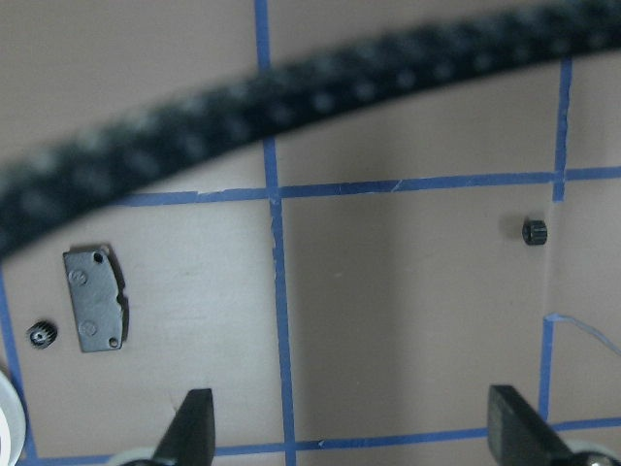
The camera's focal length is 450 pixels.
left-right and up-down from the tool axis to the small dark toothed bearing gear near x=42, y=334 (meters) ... 0.248 to the left; 0.054 down
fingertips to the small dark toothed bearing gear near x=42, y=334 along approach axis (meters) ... 0.220
